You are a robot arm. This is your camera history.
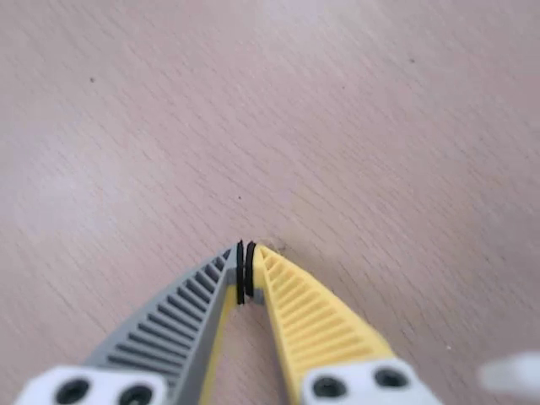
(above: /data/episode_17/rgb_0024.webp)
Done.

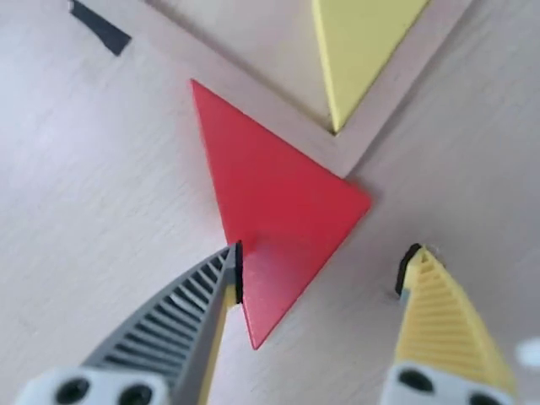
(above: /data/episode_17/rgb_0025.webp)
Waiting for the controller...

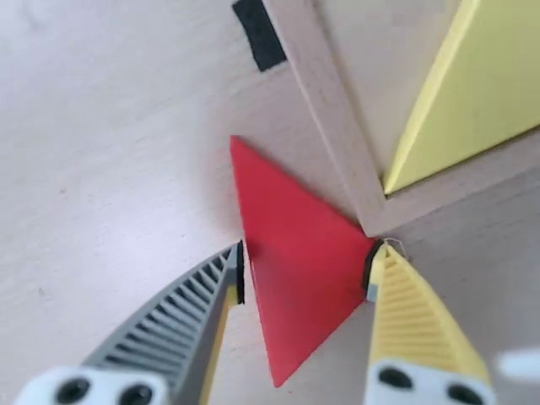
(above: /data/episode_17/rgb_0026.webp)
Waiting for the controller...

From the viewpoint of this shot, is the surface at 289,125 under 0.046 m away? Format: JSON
{"value": false}
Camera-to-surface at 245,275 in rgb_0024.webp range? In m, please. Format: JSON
{"value_m": 0.123}
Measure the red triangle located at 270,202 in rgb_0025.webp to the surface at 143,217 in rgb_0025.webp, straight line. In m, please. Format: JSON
{"value_m": 0.045}
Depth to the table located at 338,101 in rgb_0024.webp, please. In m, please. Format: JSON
{"value_m": 0.137}
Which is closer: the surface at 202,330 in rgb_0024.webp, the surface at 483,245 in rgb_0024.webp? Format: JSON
{"value": "surface at 202,330 in rgb_0024.webp"}
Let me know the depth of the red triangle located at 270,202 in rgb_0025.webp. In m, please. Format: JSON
{"value_m": 0.127}
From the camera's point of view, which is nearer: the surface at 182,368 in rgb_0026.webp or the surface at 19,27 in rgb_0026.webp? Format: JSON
{"value": "surface at 182,368 in rgb_0026.webp"}
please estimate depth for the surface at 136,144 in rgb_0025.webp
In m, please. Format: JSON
{"value_m": 0.128}
